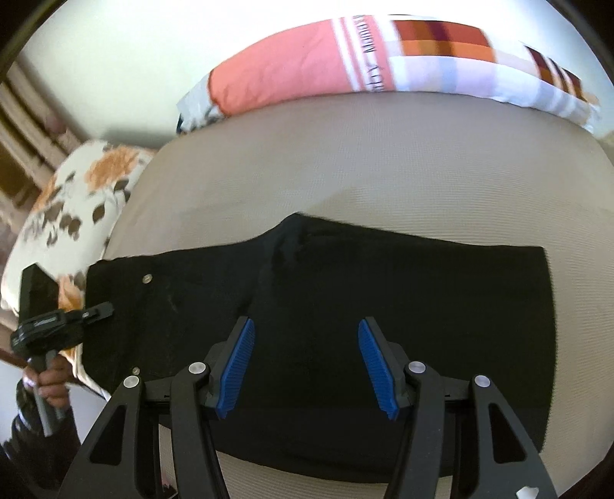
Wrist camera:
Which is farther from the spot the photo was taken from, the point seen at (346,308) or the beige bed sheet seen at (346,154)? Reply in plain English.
It's the beige bed sheet.
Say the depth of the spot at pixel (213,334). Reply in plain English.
The camera is 217 millimeters from the spot at pixel (213,334).
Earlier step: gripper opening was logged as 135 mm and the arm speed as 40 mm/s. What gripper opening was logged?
The logged gripper opening was 135 mm.
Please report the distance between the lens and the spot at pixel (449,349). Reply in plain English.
Estimated at 156 millimeters.
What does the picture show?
A black garment lies spread on a beige surface in front of two blue-tipped grippers, with a colourful rolled cloth or pillow behind it and a hand holding another device at the left.
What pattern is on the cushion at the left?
Floral
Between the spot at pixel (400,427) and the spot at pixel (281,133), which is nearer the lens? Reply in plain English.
The spot at pixel (400,427) sits closer.
